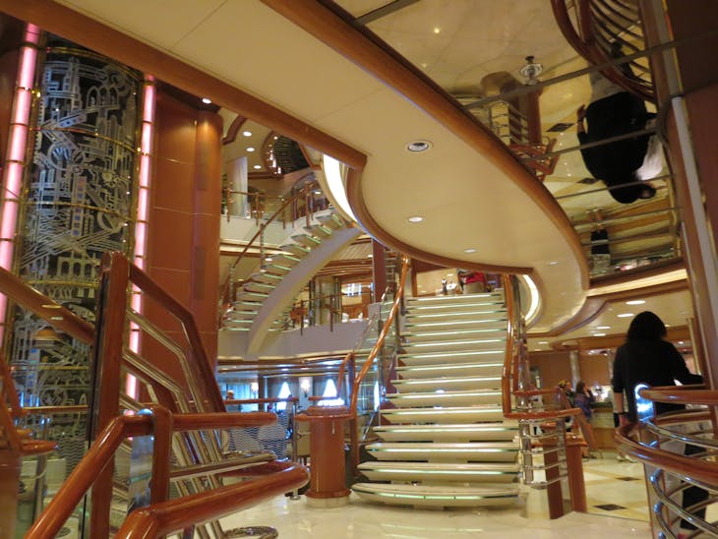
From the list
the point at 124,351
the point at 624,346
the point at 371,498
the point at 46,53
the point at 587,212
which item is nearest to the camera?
the point at 124,351

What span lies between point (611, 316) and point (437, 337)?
5.22 m

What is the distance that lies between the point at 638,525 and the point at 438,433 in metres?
2.24

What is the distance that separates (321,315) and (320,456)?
9125mm

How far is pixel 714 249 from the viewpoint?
298cm

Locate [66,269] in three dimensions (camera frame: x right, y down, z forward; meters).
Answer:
(-3.17, 0.01, 6.40)

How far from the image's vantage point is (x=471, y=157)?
3.83 metres

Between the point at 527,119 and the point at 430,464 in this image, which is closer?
the point at 430,464

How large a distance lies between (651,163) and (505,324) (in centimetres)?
449

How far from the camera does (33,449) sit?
95.0 inches

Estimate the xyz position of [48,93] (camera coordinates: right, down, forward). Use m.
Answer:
(-3.53, -2.00, 6.70)

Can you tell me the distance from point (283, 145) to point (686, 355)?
14336mm

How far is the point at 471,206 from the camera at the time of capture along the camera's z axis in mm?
4938

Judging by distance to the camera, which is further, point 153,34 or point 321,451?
point 321,451

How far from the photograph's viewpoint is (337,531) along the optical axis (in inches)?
185

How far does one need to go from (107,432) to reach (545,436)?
4.32m

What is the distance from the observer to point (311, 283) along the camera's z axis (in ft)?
67.8

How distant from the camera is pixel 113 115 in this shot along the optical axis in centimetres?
710

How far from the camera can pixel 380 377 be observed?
762 cm

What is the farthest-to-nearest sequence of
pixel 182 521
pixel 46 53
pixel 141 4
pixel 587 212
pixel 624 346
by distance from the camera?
1. pixel 587 212
2. pixel 46 53
3. pixel 624 346
4. pixel 141 4
5. pixel 182 521

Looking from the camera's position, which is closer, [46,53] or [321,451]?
[321,451]

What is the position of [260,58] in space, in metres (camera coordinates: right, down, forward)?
(-0.45, -0.95, 2.66)

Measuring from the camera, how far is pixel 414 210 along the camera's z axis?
508 cm
